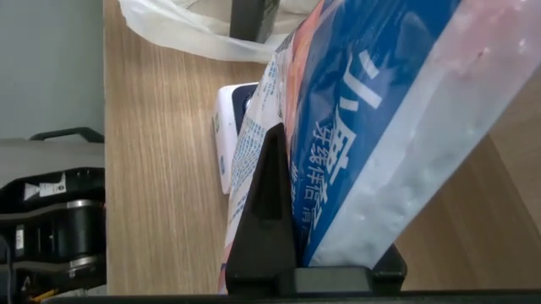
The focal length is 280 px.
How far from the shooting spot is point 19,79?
0.982 meters

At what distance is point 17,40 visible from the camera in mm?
1025

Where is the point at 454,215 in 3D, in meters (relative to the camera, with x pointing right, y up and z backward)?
(0.199, -0.070, -0.298)

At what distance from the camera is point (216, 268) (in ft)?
0.847

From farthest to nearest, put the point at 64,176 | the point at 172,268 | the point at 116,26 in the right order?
the point at 64,176 → the point at 116,26 → the point at 172,268

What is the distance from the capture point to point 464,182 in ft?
1.035

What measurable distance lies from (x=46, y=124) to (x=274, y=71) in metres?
1.134

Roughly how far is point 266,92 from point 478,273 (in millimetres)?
300

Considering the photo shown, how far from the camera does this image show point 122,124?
288 millimetres

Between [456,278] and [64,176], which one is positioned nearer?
[456,278]

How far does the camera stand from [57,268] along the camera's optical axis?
2.770 feet

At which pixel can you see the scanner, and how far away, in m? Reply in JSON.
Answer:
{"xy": [228, 134], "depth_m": 0.259}

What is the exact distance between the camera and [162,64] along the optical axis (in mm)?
324

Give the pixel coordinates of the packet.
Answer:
(371, 127)

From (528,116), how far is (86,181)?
3.567 ft

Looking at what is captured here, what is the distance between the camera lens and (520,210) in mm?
312

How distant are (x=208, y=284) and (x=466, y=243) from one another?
0.875 ft

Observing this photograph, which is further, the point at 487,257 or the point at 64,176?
the point at 64,176

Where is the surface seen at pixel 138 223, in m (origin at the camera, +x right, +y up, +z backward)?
(-0.122, -0.068, -0.257)
